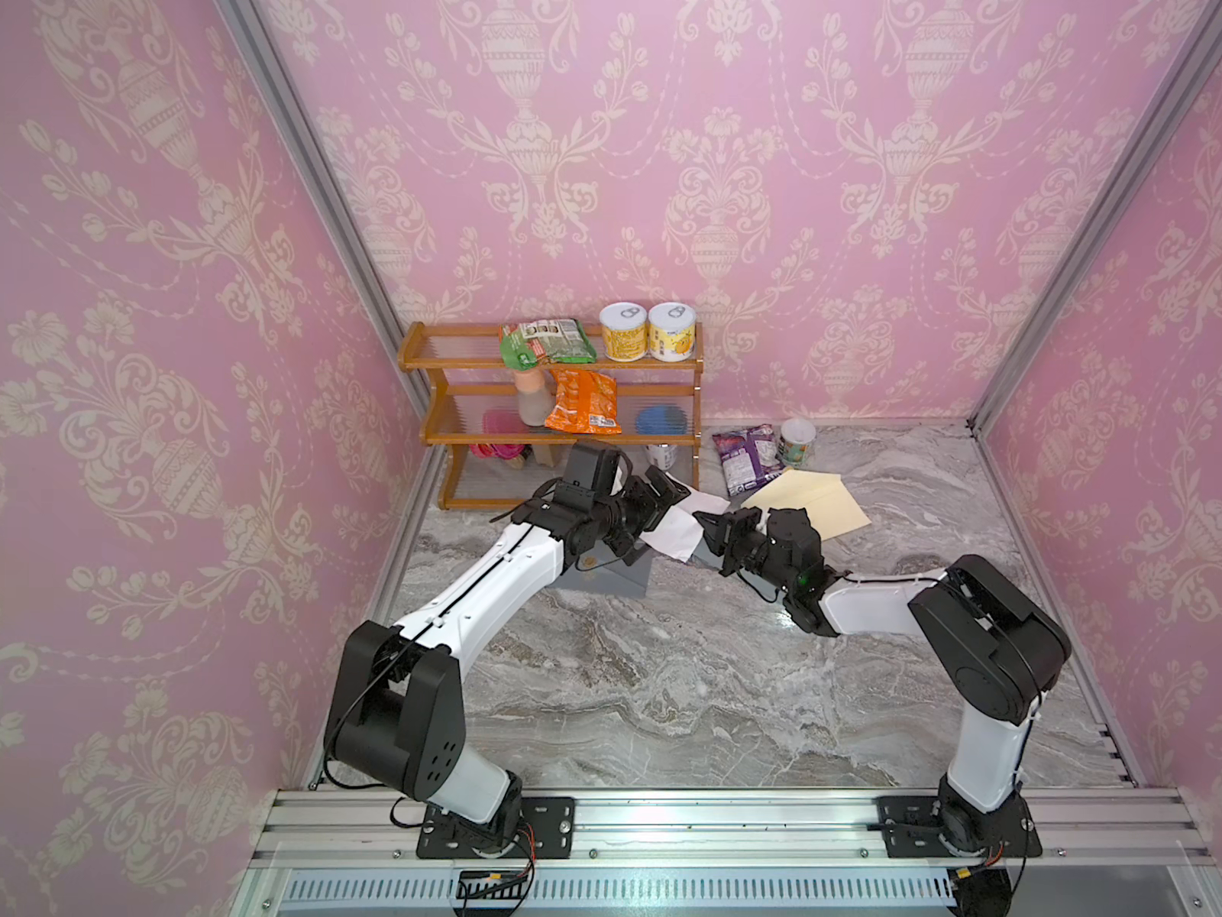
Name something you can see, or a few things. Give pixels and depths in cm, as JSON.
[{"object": "orange snack bag", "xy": [585, 402], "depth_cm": 100.4}, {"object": "blue lid cup", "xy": [657, 420], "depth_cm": 108.0}, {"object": "pink item on shelf", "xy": [496, 420], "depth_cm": 104.9}, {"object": "beige bottle on shelf", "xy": [534, 400], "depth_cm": 97.8}, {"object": "green snack bag", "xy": [529, 345], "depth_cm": 88.4}, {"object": "purple snack bag", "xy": [750, 457], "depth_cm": 111.7}]
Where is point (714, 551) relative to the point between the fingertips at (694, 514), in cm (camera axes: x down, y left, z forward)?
5.0, -2.8, -6.1
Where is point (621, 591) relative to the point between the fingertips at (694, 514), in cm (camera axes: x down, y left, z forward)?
13.6, 12.4, 7.0
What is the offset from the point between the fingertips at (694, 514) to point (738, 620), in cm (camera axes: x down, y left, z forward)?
17.9, -7.4, 4.2
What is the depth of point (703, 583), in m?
0.99
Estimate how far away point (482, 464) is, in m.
1.15
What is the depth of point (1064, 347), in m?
1.01
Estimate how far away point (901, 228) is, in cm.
92.5
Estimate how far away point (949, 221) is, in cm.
91.1
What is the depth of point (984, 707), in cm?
51.5
